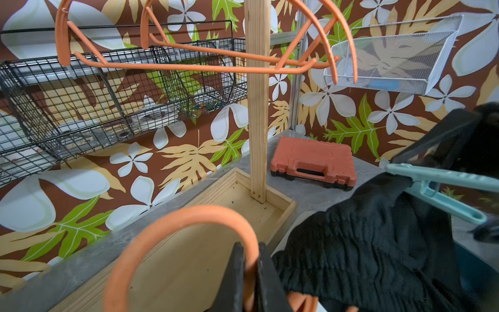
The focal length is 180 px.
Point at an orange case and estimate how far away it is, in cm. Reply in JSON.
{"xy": [312, 159], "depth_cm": 60.2}
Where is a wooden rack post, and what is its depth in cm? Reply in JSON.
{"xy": [262, 22], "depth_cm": 29.2}
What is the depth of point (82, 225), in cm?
46.0
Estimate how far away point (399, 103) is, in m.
0.573
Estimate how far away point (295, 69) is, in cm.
21.1
